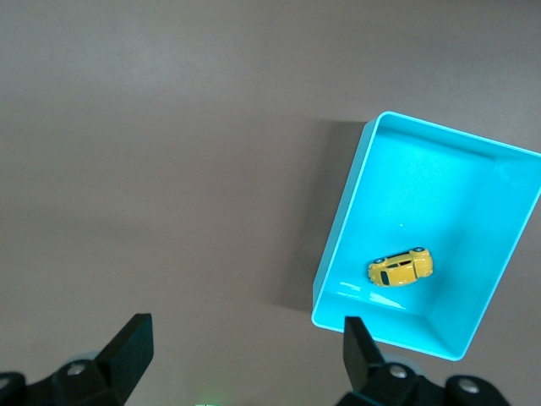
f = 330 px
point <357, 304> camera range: 57.2 centimeters
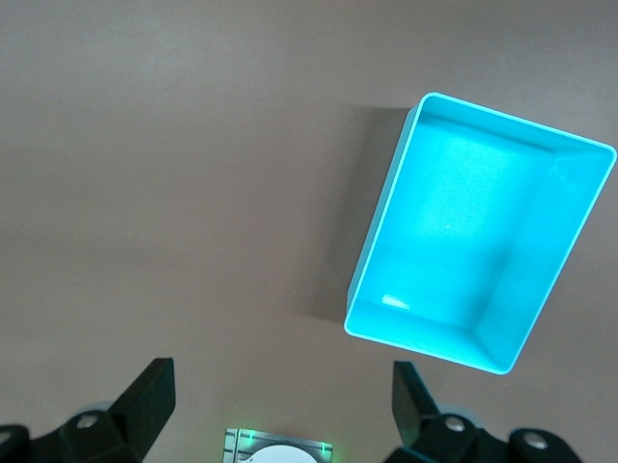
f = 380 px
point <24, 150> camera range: 55.2 centimeters
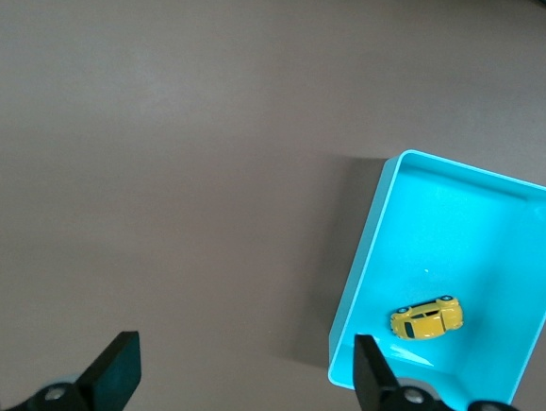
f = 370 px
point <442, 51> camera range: 51.5 centimeters
